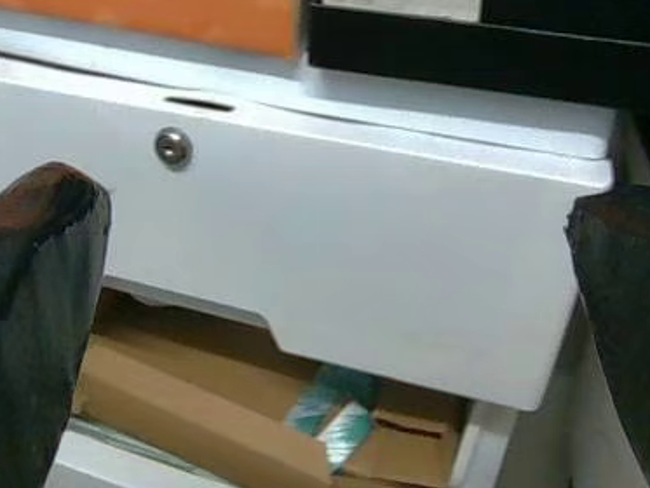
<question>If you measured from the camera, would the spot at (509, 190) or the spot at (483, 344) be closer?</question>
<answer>Between the spot at (483, 344) and the spot at (509, 190), the nearer to the camera turns out to be the spot at (509, 190).</answer>
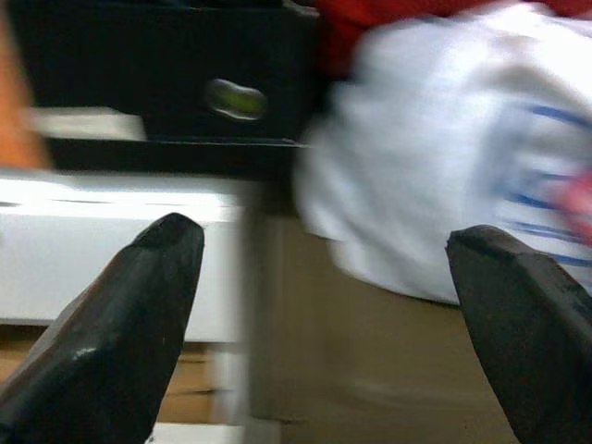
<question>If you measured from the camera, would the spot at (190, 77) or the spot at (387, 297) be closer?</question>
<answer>Between the spot at (387, 297) and the spot at (190, 77), the nearer to the camera turns out to be the spot at (190, 77).</answer>
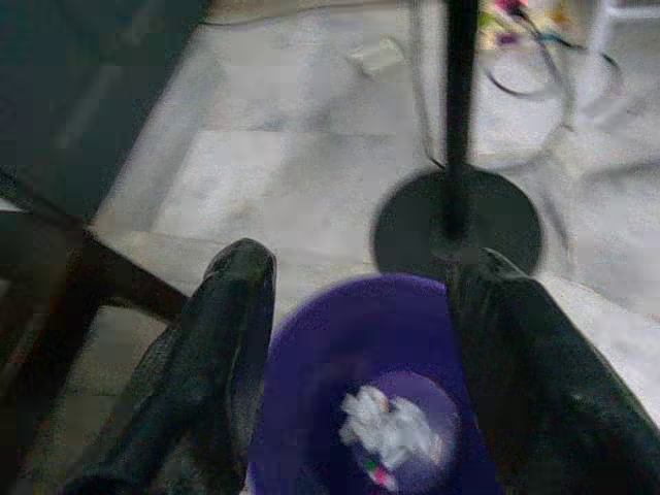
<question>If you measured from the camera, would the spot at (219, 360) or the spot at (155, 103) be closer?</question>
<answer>Between the spot at (155, 103) and the spot at (219, 360), the nearer to the camera turns out to be the spot at (219, 360).</answer>
